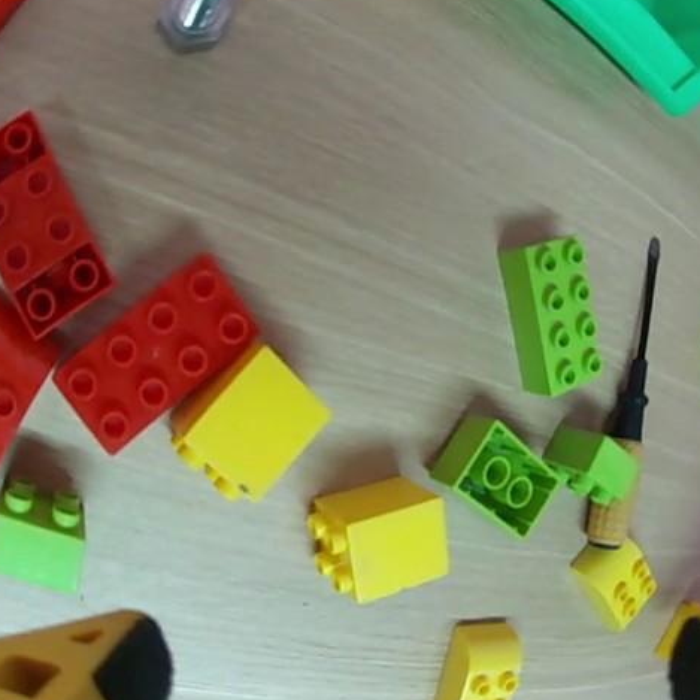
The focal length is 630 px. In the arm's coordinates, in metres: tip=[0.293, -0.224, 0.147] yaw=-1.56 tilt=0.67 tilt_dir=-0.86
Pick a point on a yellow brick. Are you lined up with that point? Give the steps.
Yellow brick: pixel (379, 532)
Where the gripper would land if it went straight down: (236, 486)
Error right in the image: about 0.050 m
Error up in the image: about -0.023 m
Image right, in the arm's axes = (cos(yaw), sin(yaw)) = (cos(-1.56), sin(-1.56)) = (0.011, -1.000)
Image up, in the arm's axes = (-sin(yaw), cos(yaw)) = (1.000, 0.011)
Move = error right * image right + error up * image up = 0.050 * (0.011, -1.000) + (-0.023) * (1.000, 0.011) = (-0.022, -0.050) m
New position = tip + move = (0.293, -0.224) + (-0.022, -0.050) = (0.271, -0.274) m
Length of the move = sqrt((-0.022)^2 + (-0.050)^2) = 0.055 m
Lined up (within 0.02 m)? 0.055 >= 0.02, so no
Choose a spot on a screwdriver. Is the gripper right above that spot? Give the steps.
Screwdriver: pixel (606, 523)
Where the gripper would land if it went straight down: (236, 486)
Error right in the image: about 0.178 m
Error up in the image: about -0.049 m
Image right, in the arm's axes = (cos(yaw), sin(yaw)) = (cos(-1.56), sin(-1.56)) = (0.011, -1.000)
Image up, in the arm's axes = (-sin(yaw), cos(yaw)) = (1.000, 0.011)
Move = error right * image right + error up * image up = 0.178 * (0.011, -1.000) + (-0.049) * (1.000, 0.011) = (-0.047, -0.179) m
New position = tip + move = (0.293, -0.224) + (-0.047, -0.179) = (0.246, -0.403) m
Length of the move = sqrt((-0.047)^2 + (-0.179)^2) = 0.185 m
Lined up (within 0.02 m)? 0.185 >= 0.02, so no
